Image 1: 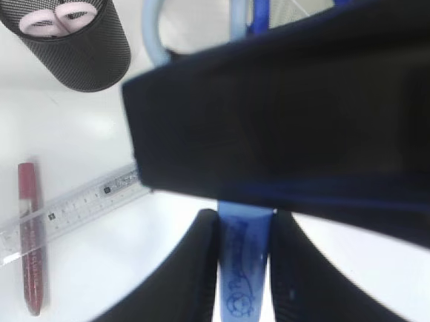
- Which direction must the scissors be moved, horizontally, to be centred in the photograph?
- Right
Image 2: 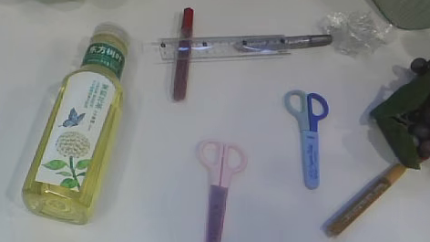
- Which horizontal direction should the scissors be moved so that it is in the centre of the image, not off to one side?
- Left
